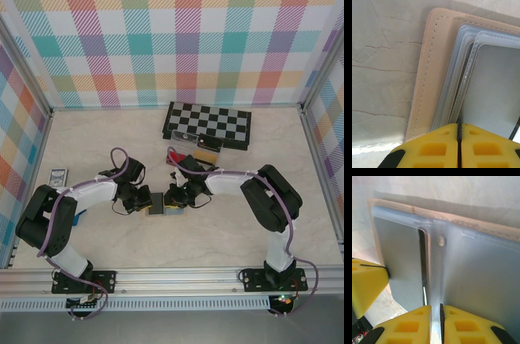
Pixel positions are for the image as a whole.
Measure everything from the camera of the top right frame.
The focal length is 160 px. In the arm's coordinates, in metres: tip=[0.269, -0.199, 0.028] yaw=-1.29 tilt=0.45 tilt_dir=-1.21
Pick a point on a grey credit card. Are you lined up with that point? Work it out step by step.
Grey credit card: pixel (502, 86)
Spot straight below the gripper: (453, 123)
Error right in the image ≈ 0.035 m
Error up in the image ≈ 0.017 m
Image right, in the arm's axes = (cos(yaw), sin(yaw)) = (cos(-1.29), sin(-1.29)) = (0.277, -0.961)
Image up, in the arm's axes = (-sin(yaw), cos(yaw)) = (0.961, 0.277)
Move = error right × image right + error up × image up = 0.035 × (0.277, -0.961) + 0.017 × (0.961, 0.277) = (0.026, -0.029) m
New position = tip + move = (0.269, -0.199) + (0.026, -0.029) = (0.295, -0.228) m
Distance to move = √(0.026² + (-0.029)²) = 0.039 m
Lined up (within 0.02 m)? 0.039 ≥ 0.02, so no
